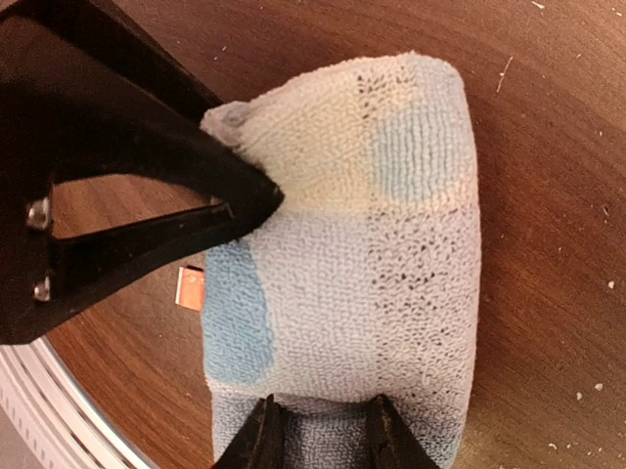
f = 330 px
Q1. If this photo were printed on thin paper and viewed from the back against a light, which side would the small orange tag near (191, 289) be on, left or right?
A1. right

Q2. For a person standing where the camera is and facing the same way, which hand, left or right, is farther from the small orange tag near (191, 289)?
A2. right

